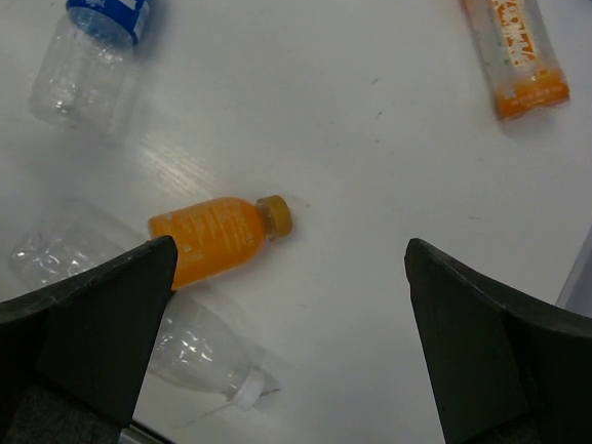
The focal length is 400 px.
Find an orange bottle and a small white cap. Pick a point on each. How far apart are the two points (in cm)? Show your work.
Orange bottle: at (219, 234), depth ≈ 32.2 cm
Small white cap: at (250, 390), depth ≈ 34.0 cm
Gap across the image ≈ 13.6 cm
Depth gap = 34.0 - 32.2 = 1.8 cm
Straight-line distance = √(gap across the image² + depth gap²) = √(13.6² + 1.8²) = 13.7 cm
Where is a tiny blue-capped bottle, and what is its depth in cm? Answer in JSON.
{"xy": [75, 92], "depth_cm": 37.9}
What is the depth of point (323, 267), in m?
0.395
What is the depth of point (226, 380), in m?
0.352
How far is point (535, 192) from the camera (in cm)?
43.7
